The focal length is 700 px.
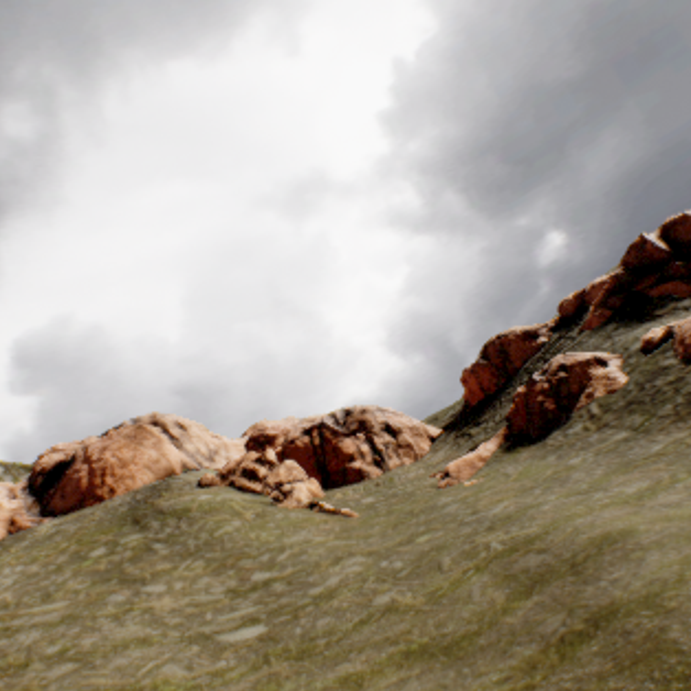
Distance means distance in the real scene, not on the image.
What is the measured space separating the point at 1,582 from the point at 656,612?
27622 mm

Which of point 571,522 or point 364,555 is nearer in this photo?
point 571,522

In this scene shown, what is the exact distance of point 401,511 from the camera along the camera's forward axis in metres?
29.6

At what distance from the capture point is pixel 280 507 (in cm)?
3348

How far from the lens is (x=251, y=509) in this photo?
32.9 m

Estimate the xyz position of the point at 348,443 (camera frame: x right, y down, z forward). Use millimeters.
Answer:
(161, 6104, 44086)

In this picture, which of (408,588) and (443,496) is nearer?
(408,588)

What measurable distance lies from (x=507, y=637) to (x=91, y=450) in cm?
4158

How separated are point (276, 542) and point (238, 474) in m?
11.6

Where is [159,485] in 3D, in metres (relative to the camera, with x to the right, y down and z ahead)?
(-11.13, 8.34, 42.13)

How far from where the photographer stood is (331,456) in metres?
43.7

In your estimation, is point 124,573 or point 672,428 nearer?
point 672,428

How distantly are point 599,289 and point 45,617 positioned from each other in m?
33.3

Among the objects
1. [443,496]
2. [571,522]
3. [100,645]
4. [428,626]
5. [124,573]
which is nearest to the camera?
[428,626]

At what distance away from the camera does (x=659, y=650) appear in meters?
10.1

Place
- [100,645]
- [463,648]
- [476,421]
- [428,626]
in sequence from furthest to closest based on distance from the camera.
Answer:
[476,421] → [100,645] → [428,626] → [463,648]

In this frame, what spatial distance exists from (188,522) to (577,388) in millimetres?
18640

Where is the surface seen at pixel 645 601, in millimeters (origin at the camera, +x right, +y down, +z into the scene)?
(4899, 4191, 11748)

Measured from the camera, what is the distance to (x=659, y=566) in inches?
503

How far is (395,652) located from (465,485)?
16.1 m

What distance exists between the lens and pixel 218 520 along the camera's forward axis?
31491mm

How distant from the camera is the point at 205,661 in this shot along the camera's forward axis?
60.3 feet

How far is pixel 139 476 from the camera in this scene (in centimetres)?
4610
